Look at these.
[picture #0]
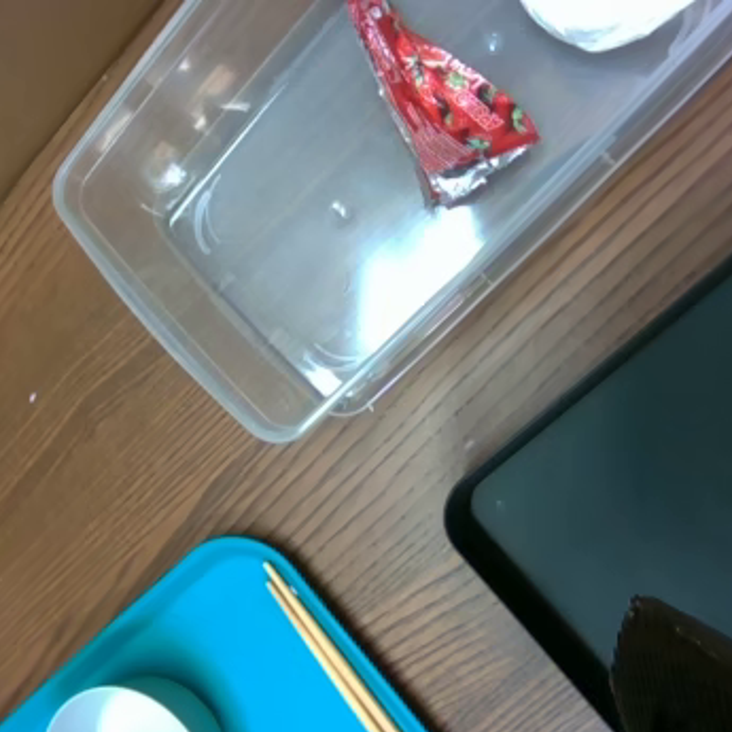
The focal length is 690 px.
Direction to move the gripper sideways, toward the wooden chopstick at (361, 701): right.
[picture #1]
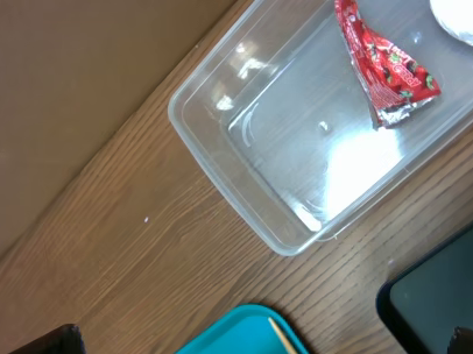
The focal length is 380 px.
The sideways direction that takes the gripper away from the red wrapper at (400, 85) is left.
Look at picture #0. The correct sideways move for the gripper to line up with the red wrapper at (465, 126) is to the right.
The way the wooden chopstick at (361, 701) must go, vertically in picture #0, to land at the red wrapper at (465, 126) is up.
